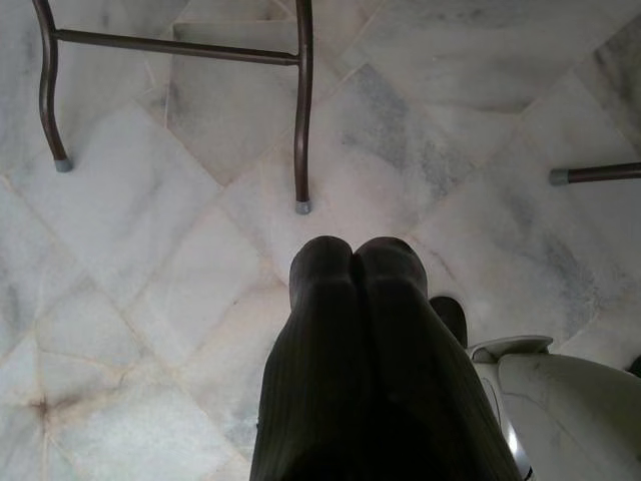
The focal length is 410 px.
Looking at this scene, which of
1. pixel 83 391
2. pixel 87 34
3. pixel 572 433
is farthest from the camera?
pixel 83 391

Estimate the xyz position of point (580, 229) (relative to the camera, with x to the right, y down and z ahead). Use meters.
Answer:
(0.386, -0.017, 0.618)

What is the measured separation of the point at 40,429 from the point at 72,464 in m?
0.083

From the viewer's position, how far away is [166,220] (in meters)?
0.695

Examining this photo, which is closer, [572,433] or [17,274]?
[572,433]

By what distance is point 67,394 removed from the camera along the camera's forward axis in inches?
27.28

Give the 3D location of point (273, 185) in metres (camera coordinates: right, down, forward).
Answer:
(-0.082, -0.090, 0.675)

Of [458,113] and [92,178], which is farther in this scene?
[92,178]

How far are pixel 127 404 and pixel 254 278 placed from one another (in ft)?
0.979

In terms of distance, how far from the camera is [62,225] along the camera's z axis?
2.374ft

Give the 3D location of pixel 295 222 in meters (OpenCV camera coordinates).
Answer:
(-0.045, -0.029, 0.664)

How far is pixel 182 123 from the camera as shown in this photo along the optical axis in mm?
710

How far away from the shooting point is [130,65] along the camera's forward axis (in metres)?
0.739

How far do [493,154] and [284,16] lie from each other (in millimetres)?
420

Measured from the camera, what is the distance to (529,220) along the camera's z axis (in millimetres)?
627

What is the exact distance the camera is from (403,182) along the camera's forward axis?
2.139 ft

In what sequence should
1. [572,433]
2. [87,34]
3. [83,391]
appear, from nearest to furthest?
[572,433]
[87,34]
[83,391]

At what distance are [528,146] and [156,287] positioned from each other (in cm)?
64.0

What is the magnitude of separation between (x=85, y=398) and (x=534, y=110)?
34.20 inches

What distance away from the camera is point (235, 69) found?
708 millimetres

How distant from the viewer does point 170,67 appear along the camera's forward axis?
72.7cm

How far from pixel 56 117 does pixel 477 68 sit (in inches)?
29.22
